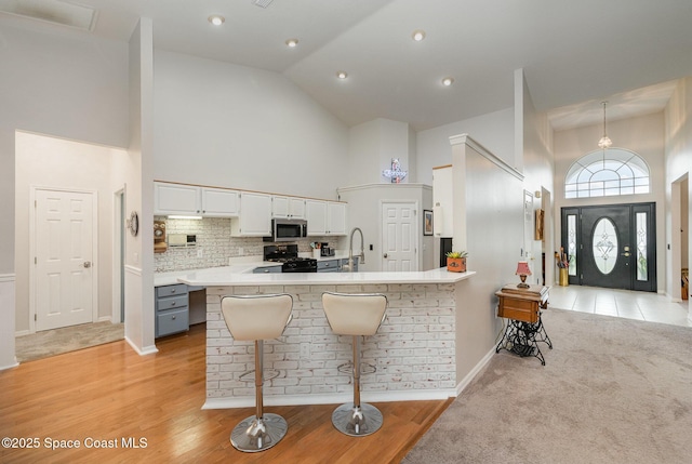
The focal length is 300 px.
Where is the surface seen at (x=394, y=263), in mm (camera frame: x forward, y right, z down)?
(6320, 1006, 655)

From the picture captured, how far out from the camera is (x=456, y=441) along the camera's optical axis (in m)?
2.04

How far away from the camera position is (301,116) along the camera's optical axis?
20.0 feet

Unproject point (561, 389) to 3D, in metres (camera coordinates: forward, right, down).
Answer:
(2.74, 1.96, 1.43)

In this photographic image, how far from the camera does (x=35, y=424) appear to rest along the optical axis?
2236 mm

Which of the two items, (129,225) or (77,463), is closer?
(77,463)

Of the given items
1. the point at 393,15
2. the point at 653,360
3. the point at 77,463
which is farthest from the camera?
the point at 393,15

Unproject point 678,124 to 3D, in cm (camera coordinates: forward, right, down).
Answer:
(543, 597, -192)

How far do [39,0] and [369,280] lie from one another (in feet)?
14.3

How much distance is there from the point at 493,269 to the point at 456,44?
333 cm

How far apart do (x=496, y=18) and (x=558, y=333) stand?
431 centimetres

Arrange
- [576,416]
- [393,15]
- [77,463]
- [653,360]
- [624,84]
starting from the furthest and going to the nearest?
[624,84] → [393,15] → [653,360] → [576,416] → [77,463]

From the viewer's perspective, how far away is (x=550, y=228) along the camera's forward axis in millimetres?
7832

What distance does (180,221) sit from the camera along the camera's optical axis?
14.5 ft

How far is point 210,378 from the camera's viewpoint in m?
2.47

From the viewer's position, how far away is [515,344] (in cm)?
371

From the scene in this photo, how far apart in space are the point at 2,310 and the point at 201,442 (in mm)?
2843

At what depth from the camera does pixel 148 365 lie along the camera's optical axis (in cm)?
324

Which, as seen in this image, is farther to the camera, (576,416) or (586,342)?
(586,342)

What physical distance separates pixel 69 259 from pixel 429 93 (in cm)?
659

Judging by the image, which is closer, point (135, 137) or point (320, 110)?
point (135, 137)

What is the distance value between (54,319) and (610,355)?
7289mm

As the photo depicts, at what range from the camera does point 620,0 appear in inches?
135
